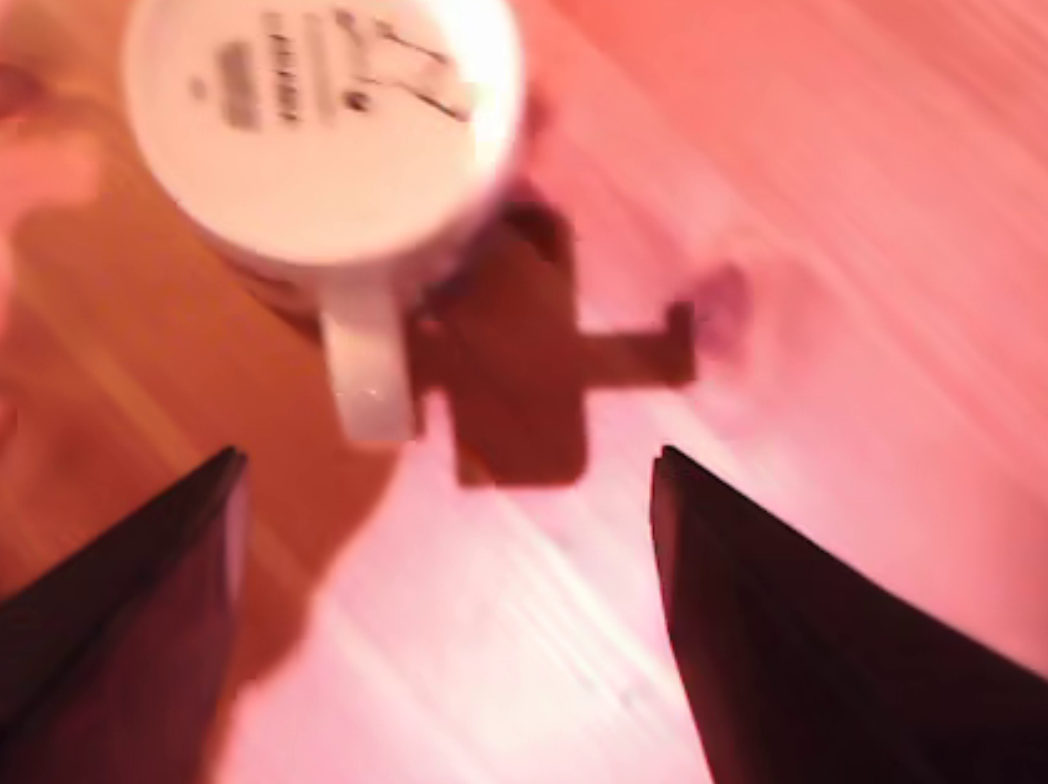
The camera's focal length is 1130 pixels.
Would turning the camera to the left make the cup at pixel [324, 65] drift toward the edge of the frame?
no

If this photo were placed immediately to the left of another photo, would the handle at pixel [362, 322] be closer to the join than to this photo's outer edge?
no

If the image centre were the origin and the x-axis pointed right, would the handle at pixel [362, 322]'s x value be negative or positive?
negative

